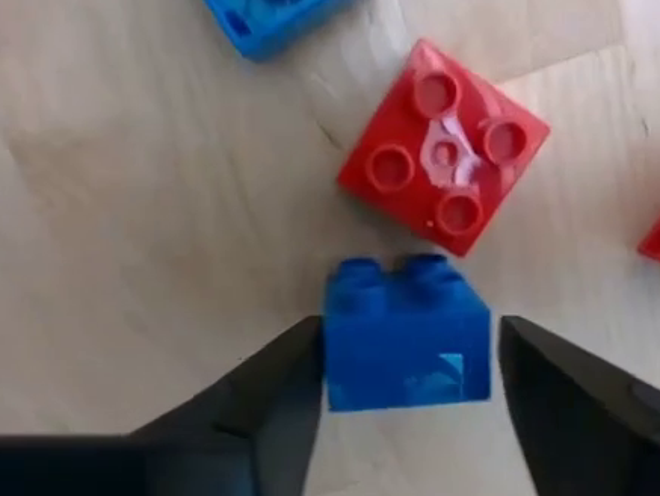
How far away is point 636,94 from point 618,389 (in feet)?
0.250

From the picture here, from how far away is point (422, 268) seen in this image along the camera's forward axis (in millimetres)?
111

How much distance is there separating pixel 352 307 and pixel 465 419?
5.9cm

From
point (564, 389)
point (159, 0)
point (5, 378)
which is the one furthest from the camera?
point (5, 378)

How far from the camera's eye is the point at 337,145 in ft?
0.370

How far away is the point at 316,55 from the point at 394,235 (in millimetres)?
45

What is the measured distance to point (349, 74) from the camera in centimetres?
10.9

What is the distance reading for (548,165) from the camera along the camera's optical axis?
0.371ft

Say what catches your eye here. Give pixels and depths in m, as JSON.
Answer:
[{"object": "red four-stud brick", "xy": [441, 145], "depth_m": 0.092}, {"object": "small blue brick", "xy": [407, 336], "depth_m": 0.089}]

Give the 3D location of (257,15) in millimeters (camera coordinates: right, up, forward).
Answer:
(-12, 40, 86)

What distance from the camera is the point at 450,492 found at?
5.28 inches

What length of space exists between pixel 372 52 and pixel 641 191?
0.073 meters

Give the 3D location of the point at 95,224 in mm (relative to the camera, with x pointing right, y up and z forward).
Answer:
(-54, 5, 118)

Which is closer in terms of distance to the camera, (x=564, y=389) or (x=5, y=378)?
(x=564, y=389)

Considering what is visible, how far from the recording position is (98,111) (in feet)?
0.368

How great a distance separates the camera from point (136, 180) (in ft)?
0.379

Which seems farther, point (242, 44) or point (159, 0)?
point (159, 0)

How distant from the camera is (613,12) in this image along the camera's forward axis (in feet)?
0.344
